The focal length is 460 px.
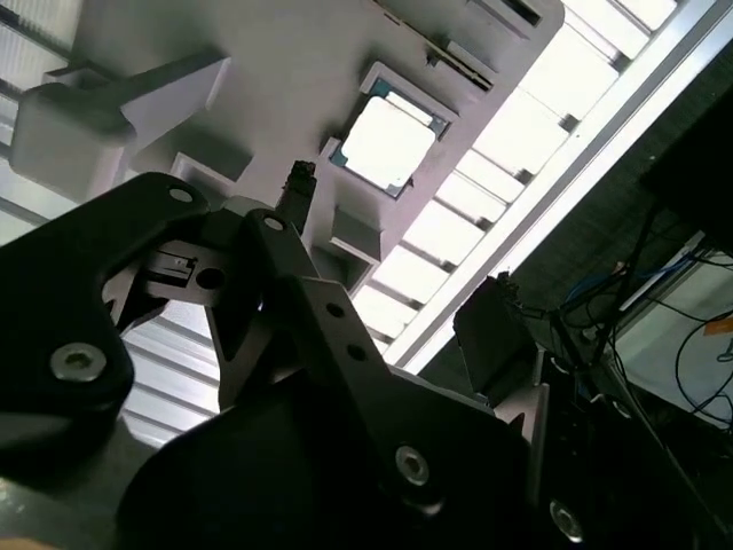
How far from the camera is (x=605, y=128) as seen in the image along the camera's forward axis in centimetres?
27.0

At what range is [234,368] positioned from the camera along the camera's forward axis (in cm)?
10.1

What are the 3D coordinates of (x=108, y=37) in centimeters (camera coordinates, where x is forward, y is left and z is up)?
(24.4, 13.9, 12.8)

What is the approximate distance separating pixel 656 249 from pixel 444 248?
3.861ft

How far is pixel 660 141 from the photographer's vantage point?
3.609ft

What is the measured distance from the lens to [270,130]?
0.267 meters

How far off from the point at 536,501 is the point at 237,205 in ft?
0.302

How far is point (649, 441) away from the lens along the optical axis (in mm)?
98

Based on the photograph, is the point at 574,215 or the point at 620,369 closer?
the point at 620,369

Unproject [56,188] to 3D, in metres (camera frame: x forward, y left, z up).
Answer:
(0.140, 0.096, 0.026)

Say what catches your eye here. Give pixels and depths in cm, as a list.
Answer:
- cpu (387,144): 25.6 cm

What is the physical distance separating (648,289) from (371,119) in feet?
3.437

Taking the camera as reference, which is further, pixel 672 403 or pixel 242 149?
pixel 672 403

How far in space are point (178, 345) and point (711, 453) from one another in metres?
1.912

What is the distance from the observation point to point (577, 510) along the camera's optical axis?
6.9 centimetres

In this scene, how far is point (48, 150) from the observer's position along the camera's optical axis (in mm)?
133

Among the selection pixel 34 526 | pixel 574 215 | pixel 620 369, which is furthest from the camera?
pixel 574 215

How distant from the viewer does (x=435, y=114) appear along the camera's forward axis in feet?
0.823
